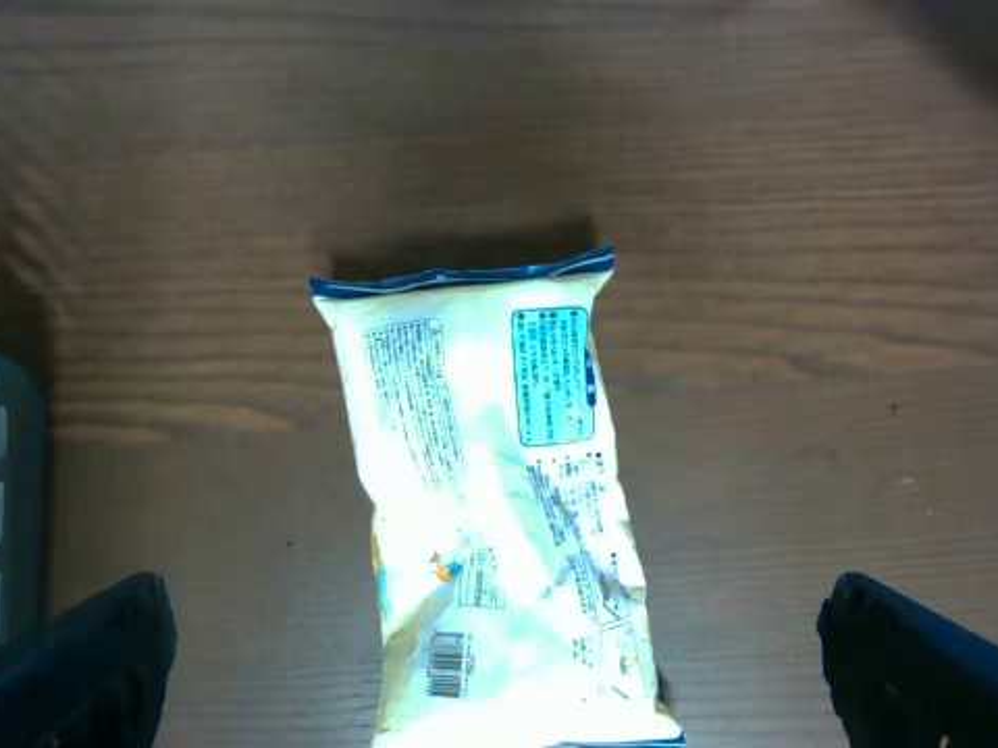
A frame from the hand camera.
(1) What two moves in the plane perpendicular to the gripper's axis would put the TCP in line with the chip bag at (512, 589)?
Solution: Right by 0.4 in, down by 5.0 in
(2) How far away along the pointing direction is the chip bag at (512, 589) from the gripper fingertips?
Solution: Roughly 5.4 in
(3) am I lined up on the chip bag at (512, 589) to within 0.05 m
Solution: Nope
